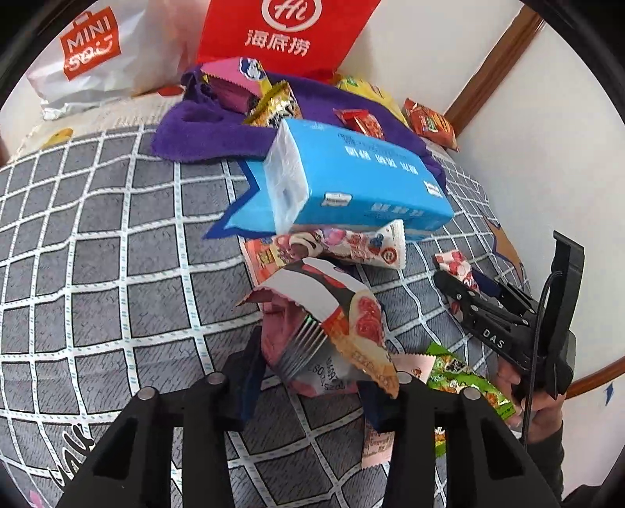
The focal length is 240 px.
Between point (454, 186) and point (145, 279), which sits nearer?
point (145, 279)

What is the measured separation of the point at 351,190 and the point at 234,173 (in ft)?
0.341

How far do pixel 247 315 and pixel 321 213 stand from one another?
0.251ft

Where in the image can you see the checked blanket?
(98, 254)

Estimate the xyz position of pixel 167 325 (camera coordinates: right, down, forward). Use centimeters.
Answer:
(-7.9, 3.0, 11.5)

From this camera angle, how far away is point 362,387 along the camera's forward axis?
0.079 metres

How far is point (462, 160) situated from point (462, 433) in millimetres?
785

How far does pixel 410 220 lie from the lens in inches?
7.20

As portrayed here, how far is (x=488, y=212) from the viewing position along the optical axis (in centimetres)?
40.8

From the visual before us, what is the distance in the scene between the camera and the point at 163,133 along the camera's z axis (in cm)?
14.8

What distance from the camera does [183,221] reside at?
14.8 cm

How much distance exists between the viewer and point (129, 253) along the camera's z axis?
0.405ft

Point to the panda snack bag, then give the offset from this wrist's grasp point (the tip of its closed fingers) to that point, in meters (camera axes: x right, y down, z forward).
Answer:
[332,313], offset (0.008, -0.022, -0.057)

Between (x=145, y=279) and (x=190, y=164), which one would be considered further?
(x=190, y=164)

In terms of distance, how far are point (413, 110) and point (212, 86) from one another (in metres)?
0.497

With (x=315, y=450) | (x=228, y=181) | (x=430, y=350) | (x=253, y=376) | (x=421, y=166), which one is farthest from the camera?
(x=421, y=166)

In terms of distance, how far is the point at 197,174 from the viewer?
0.170 m

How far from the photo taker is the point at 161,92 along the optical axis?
219 mm

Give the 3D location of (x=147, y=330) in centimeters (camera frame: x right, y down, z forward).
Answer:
(-8.9, 3.3, 10.9)
